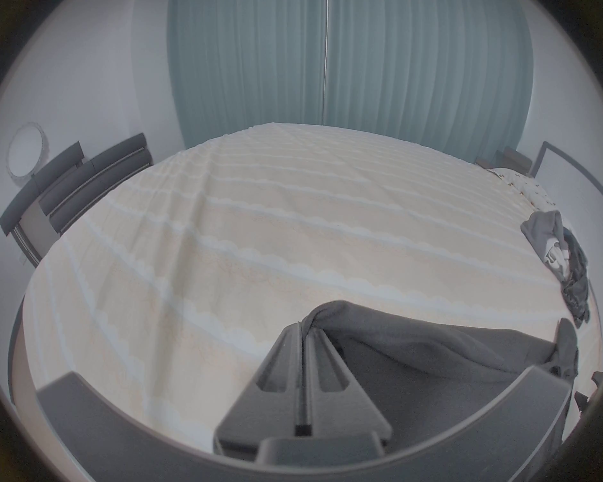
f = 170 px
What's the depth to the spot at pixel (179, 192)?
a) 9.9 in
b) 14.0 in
a
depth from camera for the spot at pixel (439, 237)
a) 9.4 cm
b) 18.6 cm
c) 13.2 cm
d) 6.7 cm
b
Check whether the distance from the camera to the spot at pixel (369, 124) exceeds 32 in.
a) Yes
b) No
a
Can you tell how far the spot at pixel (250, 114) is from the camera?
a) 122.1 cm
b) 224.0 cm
a
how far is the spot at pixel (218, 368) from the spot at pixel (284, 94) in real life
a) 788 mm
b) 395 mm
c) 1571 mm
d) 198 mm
c
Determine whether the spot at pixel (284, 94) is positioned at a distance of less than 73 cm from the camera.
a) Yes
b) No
b
